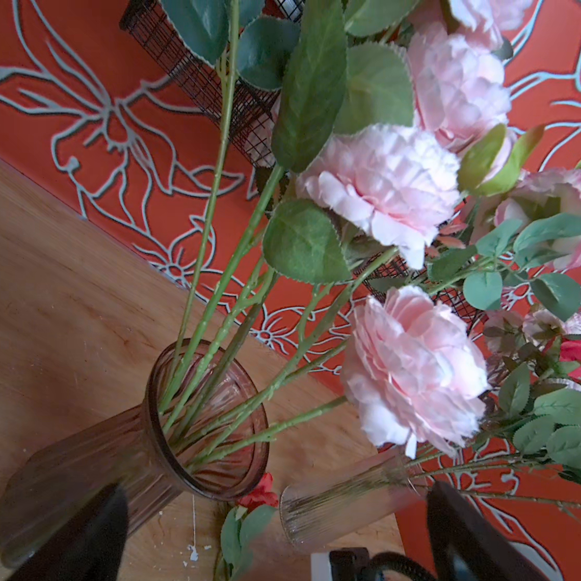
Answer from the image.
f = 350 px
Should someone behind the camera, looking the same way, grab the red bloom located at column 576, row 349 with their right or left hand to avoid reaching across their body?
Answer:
right
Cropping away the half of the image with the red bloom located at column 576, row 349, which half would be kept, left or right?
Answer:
left
